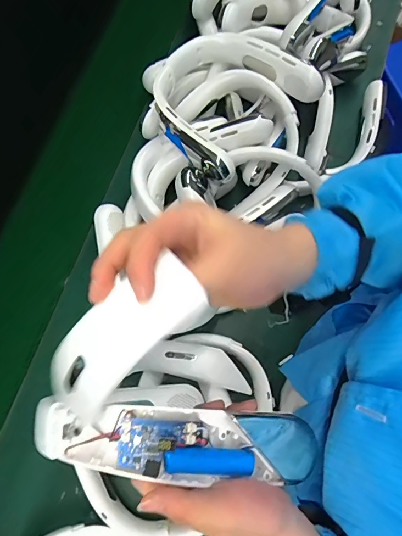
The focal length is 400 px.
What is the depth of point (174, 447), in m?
0.28
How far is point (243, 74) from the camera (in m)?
0.51
